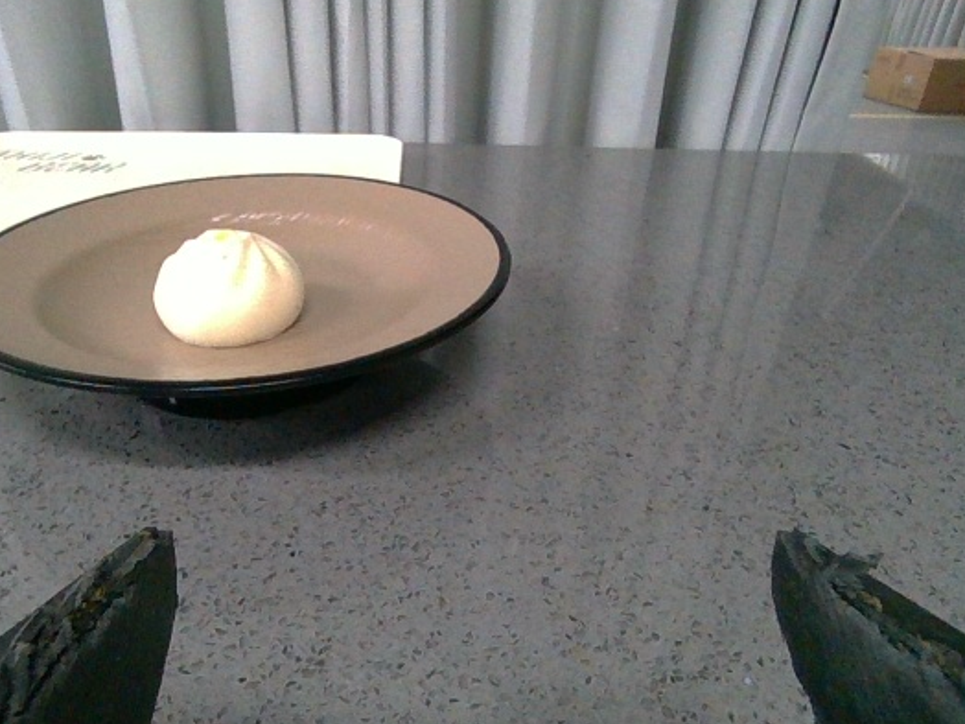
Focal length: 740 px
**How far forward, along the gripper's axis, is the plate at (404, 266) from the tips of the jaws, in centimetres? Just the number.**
24.7

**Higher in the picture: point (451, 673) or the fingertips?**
the fingertips

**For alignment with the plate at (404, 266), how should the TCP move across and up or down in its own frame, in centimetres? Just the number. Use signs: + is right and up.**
-0.6, -5.3

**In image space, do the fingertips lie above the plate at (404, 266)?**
no

